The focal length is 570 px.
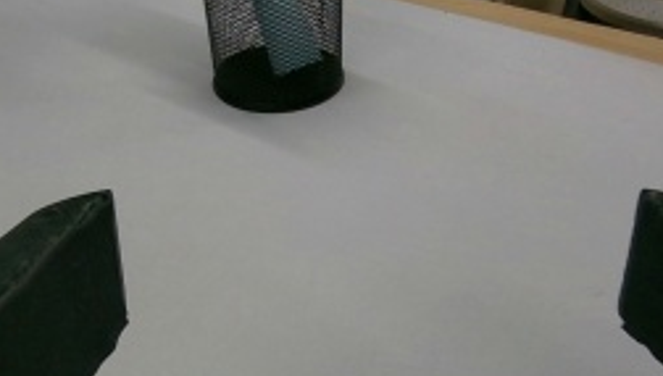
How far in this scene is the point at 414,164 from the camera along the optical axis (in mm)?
289

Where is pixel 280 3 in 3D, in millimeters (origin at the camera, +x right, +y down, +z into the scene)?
(-26, -95, 293)

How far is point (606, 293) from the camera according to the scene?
221mm

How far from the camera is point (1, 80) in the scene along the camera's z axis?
37.1 cm

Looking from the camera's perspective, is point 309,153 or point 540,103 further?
point 540,103

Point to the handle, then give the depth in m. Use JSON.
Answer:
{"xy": [280, 14], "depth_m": 0.297}

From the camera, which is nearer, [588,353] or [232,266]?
[588,353]

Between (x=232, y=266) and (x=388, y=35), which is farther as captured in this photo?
(x=388, y=35)

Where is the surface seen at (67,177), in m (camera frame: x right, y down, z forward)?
(-0.133, -0.005, 0.285)

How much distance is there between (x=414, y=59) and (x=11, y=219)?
10.21 inches

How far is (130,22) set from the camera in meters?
0.444

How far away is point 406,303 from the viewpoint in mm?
218

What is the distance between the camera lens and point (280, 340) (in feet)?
0.672

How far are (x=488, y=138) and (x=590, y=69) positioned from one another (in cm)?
11.4

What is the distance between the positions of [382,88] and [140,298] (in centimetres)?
19.9

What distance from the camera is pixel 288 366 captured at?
19.6 centimetres

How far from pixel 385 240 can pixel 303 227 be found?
3.6cm

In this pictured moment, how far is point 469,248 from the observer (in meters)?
0.241
